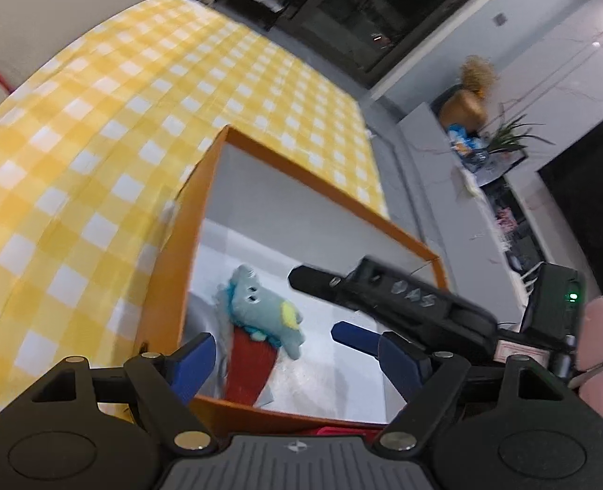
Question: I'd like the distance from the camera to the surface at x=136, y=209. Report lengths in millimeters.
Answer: 305 millimeters.

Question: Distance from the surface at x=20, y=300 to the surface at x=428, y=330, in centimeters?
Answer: 27.3 centimeters.

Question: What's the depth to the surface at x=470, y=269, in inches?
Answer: 64.6 inches.

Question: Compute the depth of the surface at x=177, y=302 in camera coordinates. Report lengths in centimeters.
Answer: 16.9 centimeters.

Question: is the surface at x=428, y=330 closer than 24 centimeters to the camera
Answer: Yes.

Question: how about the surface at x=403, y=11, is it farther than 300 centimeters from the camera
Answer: No.

